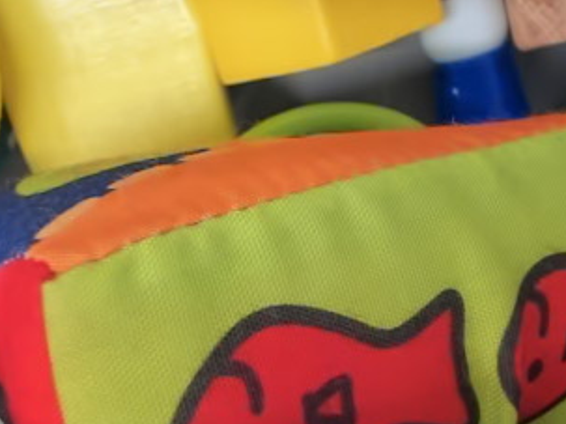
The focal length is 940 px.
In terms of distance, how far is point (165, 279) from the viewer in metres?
0.081

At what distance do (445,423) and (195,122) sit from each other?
0.323 feet

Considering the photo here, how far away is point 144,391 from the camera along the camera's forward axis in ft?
0.264

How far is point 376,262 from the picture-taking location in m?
0.086

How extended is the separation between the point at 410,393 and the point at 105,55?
4.16 inches

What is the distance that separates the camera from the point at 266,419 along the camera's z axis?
84 millimetres

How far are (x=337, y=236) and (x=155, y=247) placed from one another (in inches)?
0.65

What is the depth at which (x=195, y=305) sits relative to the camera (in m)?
0.081

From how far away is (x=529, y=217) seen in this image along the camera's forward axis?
0.093 meters

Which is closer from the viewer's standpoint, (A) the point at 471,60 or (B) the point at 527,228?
(B) the point at 527,228

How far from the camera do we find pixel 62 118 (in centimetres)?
17.6

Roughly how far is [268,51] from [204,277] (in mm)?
86

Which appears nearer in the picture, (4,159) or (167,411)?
(167,411)

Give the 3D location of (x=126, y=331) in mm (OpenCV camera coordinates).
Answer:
(-13, 10, 80)

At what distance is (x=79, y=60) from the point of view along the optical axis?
6.81 inches

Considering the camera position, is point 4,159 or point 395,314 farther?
point 4,159

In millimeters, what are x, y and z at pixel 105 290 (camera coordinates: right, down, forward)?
(-15, 7, 79)

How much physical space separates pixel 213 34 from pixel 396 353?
94mm

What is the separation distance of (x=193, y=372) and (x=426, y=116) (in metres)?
0.122

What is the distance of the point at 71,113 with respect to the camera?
17.6 cm

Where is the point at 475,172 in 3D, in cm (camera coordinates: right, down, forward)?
(1.9, -0.4, 9.2)
